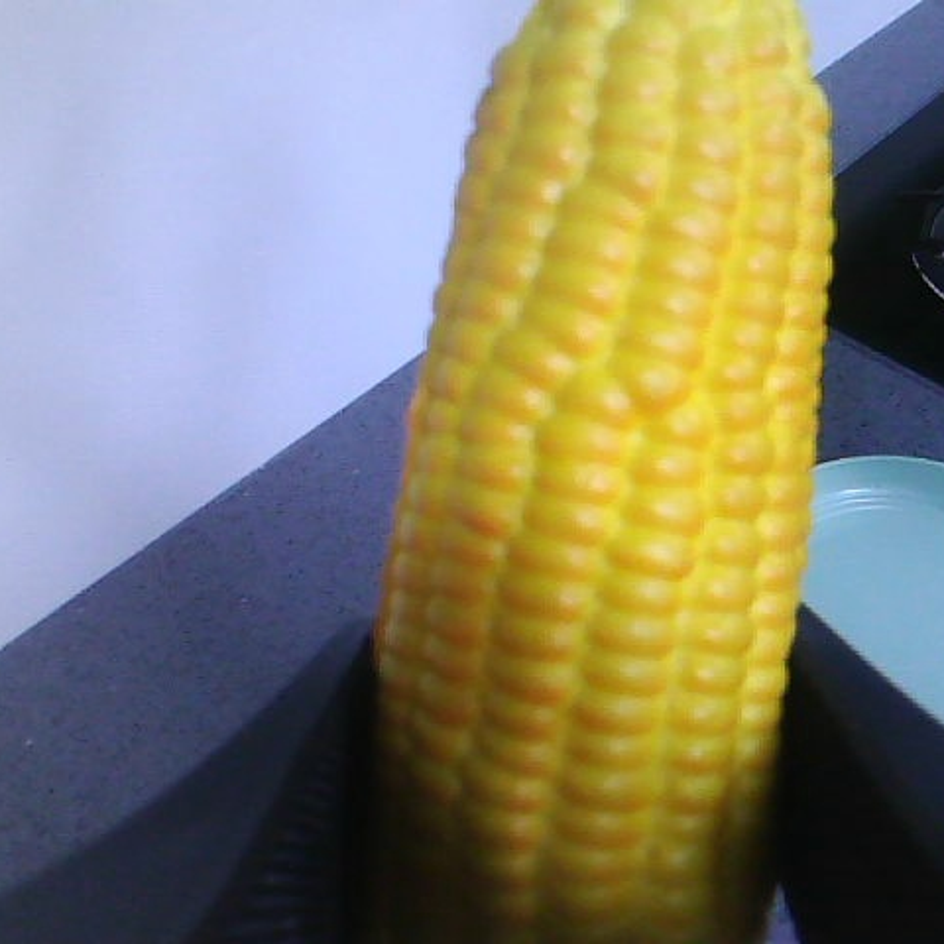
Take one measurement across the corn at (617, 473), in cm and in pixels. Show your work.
Real size ~ 4.3 cm
Opposite edges: (407, 456), (809, 490)
Apparent size = sqrt((809 - 407)**2 + (490 - 456)**2) = 403 px
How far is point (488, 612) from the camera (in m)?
0.093
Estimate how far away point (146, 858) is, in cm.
7.3
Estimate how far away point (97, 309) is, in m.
0.503
